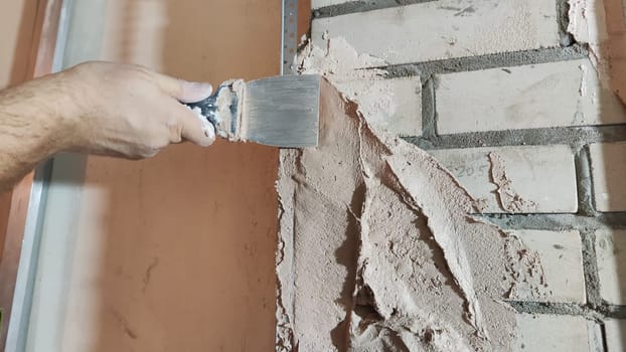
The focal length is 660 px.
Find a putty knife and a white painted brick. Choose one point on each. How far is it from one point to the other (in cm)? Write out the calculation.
Putty knife: at (267, 111), depth ≈ 71.1 cm
White painted brick: at (522, 172), depth ≈ 66.2 cm
Offset across the image ≈ 26.7 cm
Depth offset = 71.1 - 66.2 = 4.9 cm
Straight-line distance = √(offset across the image² + depth offset²) = √(26.7² + 4.9²) = 27.1 cm
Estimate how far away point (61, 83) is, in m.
0.68
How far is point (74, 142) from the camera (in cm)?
70.0
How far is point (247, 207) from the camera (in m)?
0.92
